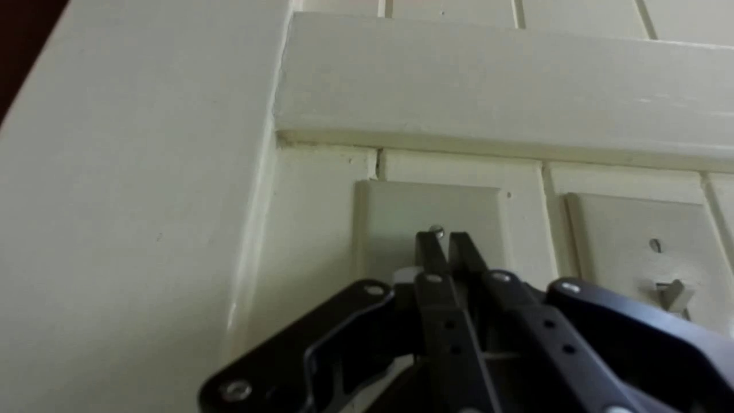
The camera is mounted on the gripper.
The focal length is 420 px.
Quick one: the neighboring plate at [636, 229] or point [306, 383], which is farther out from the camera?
neighboring plate at [636, 229]
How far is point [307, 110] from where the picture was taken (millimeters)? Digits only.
193
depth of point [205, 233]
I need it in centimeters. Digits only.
16.1
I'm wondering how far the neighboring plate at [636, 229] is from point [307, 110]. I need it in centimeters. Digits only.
15.9
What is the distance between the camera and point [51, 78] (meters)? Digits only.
0.190
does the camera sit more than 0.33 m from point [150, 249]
No
